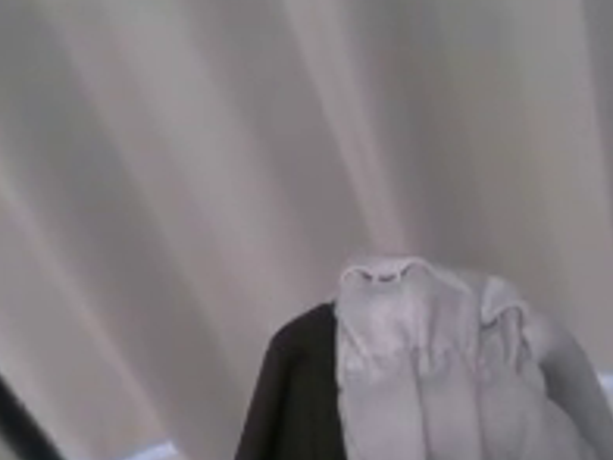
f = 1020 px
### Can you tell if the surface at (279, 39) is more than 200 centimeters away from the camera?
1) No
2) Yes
1

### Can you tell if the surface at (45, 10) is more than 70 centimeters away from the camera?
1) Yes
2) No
1

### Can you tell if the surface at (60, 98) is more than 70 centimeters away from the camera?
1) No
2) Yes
2

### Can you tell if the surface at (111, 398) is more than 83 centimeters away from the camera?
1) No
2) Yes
2

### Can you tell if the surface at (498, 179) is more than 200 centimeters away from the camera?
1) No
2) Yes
1

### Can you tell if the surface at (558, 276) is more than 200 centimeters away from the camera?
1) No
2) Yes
1

